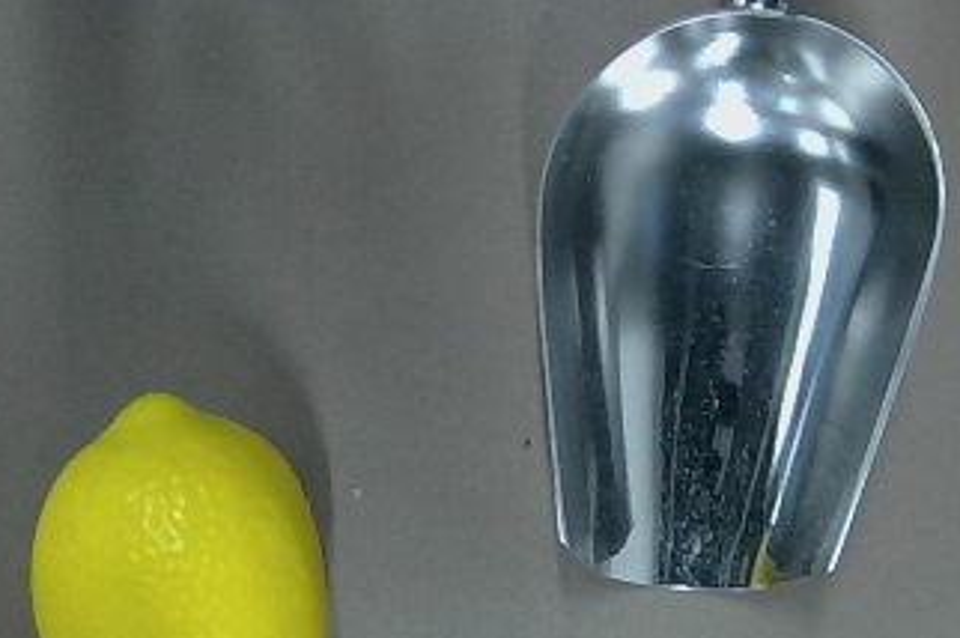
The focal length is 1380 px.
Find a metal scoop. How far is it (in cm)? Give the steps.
Pixel: (743, 189)
Endpoints: (582, 95), (910, 95)
Size in the image = 910 - 582 = 328 px
Actual size ~ 7.6 cm
Depth = focal length * actual size / size in the image = 1380 * 7.6 / 328 = 32.0 cm
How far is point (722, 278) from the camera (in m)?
0.334
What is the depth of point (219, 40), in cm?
35.9
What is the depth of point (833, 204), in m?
0.330
